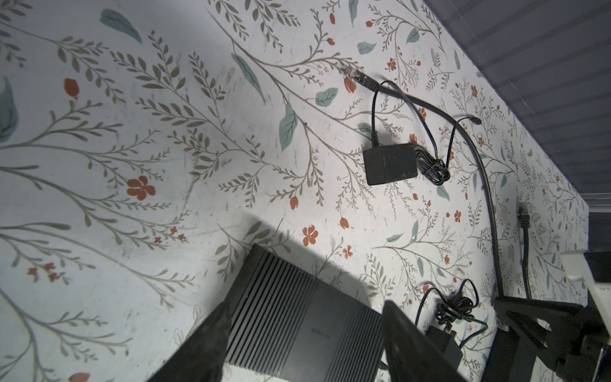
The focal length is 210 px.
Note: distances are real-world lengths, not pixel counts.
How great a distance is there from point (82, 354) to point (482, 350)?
0.447 m

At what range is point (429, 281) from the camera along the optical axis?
0.869 feet

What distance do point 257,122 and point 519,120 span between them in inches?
22.91

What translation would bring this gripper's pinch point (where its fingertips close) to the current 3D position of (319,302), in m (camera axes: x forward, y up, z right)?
(0.070, -0.028, 0.011)

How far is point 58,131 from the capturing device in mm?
121

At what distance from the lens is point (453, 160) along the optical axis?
0.304m

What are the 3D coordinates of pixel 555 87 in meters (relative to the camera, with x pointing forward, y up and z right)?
(0.381, 0.172, 0.445)

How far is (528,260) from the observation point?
1.247ft

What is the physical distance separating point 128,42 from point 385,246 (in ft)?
0.875

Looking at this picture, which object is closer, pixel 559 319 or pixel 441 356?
pixel 441 356

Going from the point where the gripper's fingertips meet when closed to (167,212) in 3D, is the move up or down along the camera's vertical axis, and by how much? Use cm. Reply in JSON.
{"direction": "up", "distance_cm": 3.7}

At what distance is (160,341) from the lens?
0.138 meters

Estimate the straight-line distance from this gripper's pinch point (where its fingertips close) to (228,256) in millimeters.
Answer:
87

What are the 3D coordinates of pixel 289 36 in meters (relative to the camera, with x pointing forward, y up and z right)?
(0.193, 0.130, -0.015)

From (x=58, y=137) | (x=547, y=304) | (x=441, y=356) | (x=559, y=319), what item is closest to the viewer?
(x=441, y=356)

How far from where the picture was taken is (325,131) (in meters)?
0.206

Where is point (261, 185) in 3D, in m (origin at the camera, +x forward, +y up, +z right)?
(0.174, 0.004, -0.036)

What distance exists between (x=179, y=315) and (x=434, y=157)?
315mm

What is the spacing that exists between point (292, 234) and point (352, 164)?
0.090 meters

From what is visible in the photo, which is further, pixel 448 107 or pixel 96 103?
pixel 448 107

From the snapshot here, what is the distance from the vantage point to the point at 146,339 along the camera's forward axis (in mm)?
134

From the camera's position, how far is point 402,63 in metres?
0.265

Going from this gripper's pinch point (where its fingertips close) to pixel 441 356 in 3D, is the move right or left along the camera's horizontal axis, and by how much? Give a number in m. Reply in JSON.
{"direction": "right", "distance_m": 0.042}

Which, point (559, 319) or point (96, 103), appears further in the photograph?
point (559, 319)

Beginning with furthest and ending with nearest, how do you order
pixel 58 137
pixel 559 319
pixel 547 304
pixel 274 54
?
pixel 547 304, pixel 559 319, pixel 274 54, pixel 58 137

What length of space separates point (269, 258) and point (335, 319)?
2.94 inches

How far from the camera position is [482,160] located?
0.343 metres
